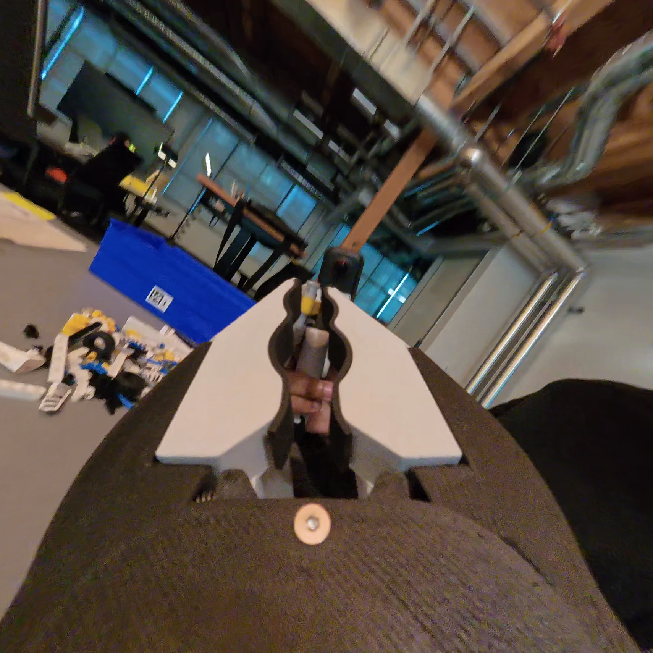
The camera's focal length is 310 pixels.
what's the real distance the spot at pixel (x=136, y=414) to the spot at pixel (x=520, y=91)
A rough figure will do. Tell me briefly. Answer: Roughly 3.8 m.
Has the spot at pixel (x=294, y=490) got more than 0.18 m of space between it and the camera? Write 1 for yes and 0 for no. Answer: 1
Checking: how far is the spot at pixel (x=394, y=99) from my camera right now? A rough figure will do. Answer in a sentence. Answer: Its depth is about 2.5 m.
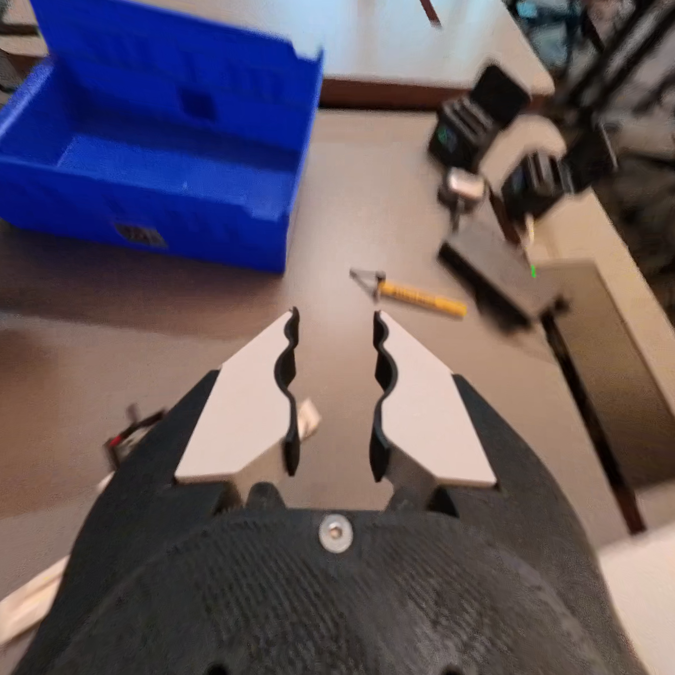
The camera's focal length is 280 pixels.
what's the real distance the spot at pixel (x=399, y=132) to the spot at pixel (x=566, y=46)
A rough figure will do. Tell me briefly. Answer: Roughly 2.6 m.
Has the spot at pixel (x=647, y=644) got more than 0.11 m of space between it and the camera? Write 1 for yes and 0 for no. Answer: 1
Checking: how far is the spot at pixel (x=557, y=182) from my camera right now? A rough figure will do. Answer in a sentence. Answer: Its depth is about 0.3 m.
